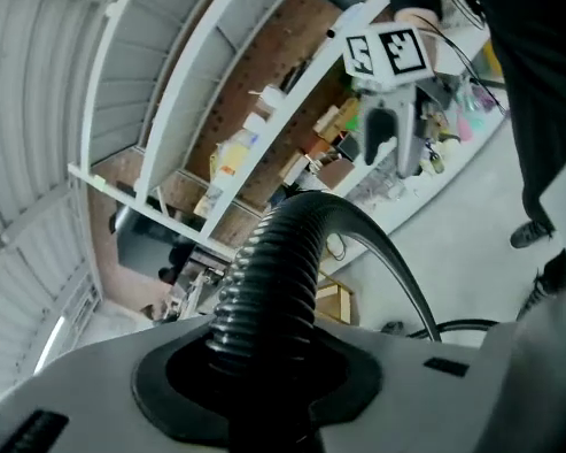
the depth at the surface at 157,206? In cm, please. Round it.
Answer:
99 cm
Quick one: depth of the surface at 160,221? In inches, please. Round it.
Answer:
34 in
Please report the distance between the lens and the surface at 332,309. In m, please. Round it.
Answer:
1.17 m
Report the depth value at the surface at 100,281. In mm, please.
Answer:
2424 mm
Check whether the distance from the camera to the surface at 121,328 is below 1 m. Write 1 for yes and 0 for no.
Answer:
0
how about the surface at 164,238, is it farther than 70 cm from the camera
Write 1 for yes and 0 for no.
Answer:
1
